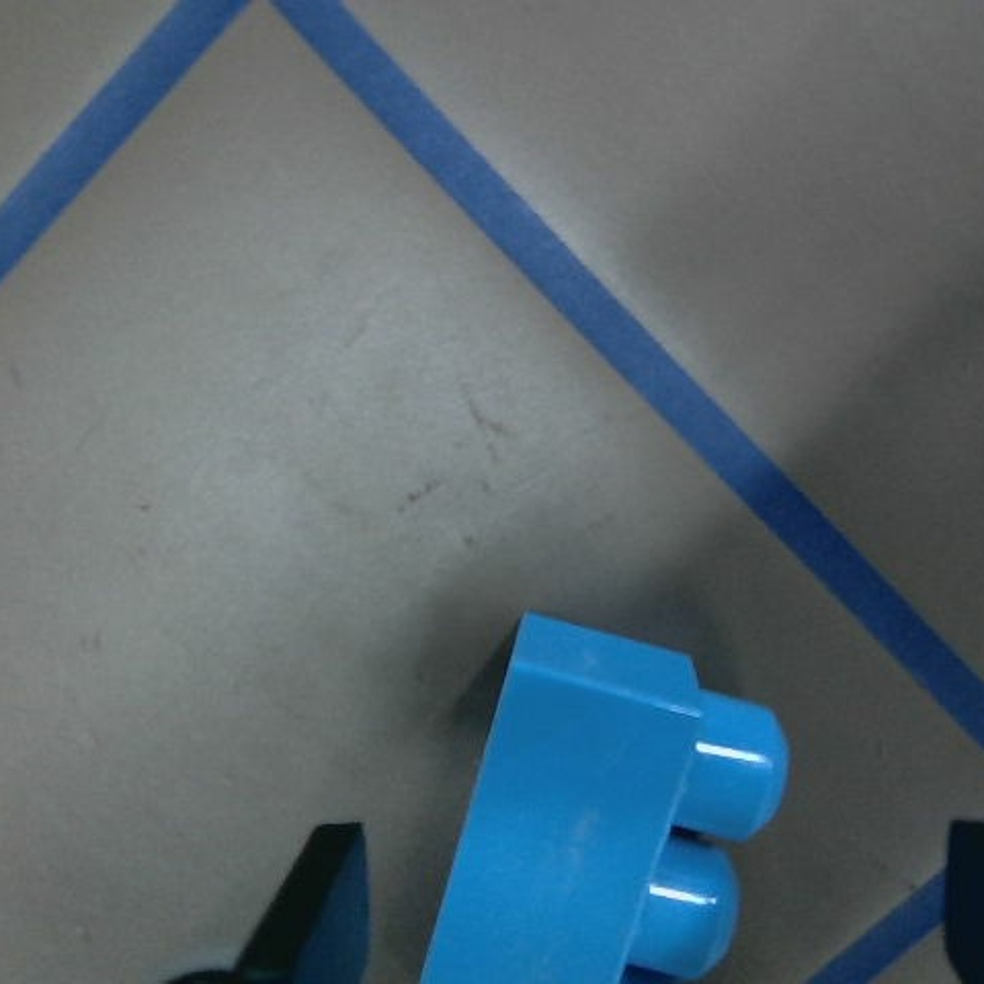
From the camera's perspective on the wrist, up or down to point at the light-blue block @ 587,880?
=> Down.
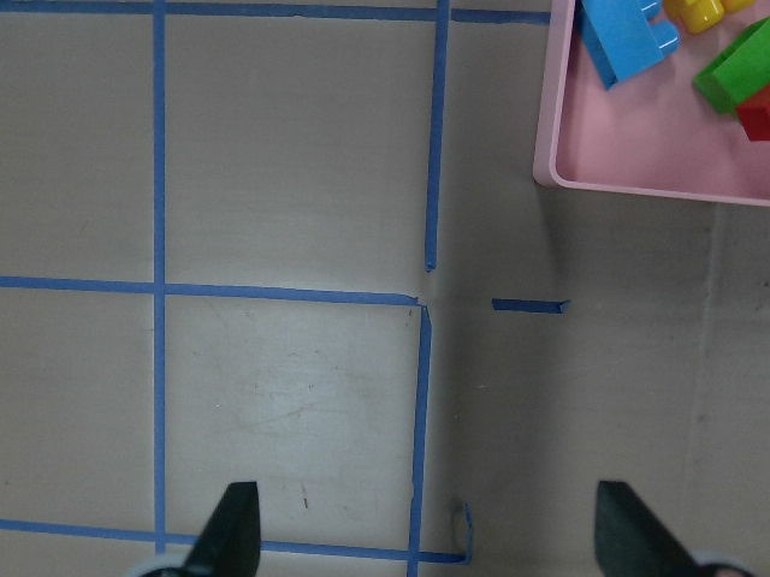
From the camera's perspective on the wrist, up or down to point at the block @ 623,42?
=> Up.
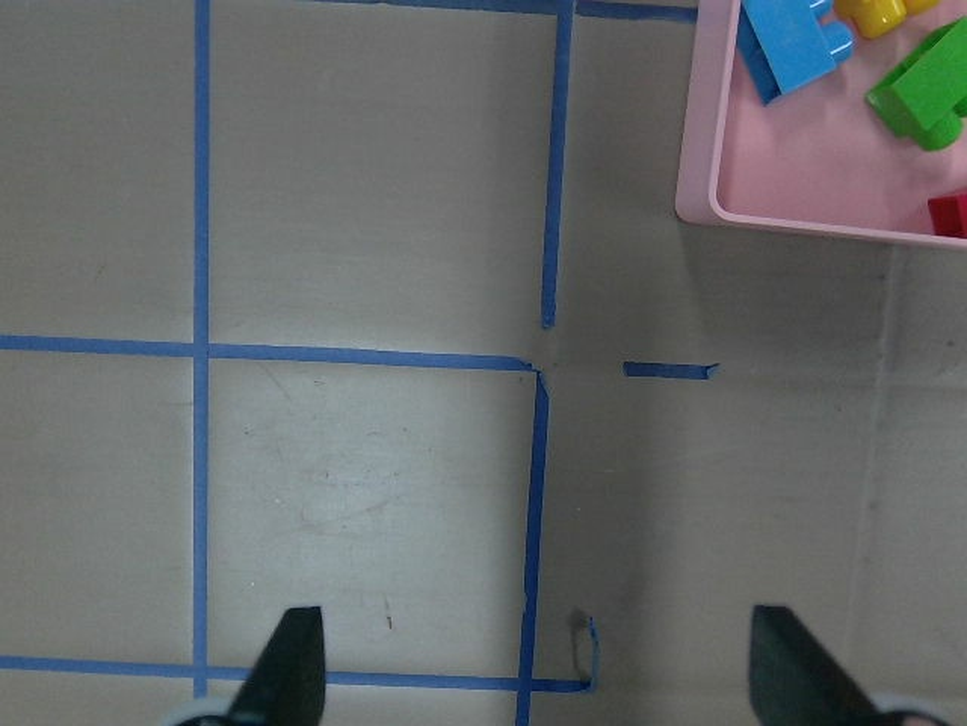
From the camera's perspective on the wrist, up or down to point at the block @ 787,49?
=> Up.
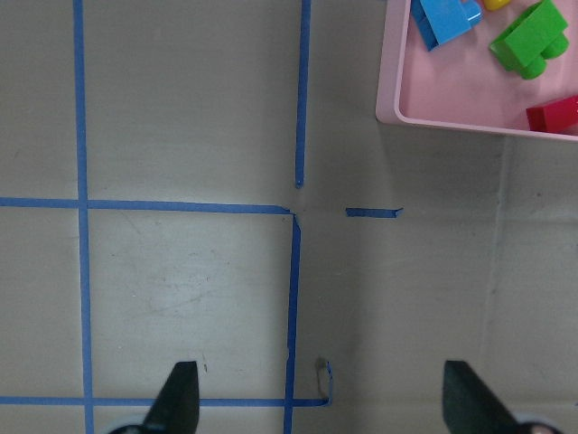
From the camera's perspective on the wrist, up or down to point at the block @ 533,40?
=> Up.
